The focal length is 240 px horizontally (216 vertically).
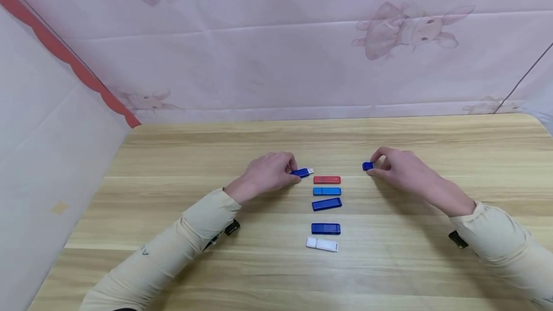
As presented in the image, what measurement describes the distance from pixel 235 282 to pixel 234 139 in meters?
0.34

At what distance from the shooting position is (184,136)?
616 millimetres

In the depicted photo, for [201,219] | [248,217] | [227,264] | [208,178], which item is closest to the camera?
[201,219]

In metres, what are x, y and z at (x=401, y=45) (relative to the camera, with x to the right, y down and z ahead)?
(0.238, -0.231, 0.444)

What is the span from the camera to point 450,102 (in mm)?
538

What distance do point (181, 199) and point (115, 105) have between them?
12.77 inches

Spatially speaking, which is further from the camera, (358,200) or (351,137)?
(351,137)

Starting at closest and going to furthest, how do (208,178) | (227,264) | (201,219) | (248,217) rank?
(201,219)
(227,264)
(248,217)
(208,178)

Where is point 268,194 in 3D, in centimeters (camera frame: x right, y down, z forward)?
(-1.6, 9.0, 48.8)

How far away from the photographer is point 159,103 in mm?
593

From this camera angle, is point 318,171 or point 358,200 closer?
point 358,200

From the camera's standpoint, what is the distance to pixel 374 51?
45.8 centimetres

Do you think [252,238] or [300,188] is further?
[300,188]

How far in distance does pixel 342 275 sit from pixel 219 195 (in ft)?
0.81

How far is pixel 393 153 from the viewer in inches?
16.26

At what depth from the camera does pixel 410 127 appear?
1.825 feet

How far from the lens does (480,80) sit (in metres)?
0.48

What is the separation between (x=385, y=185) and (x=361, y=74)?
0.27 meters

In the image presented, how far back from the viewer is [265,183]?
38.8 centimetres

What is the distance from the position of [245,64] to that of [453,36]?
15.72 inches

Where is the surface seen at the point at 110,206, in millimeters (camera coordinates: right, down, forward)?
(-353, 122, 523)

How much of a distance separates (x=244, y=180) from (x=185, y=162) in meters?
0.25

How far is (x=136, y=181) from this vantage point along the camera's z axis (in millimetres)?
549
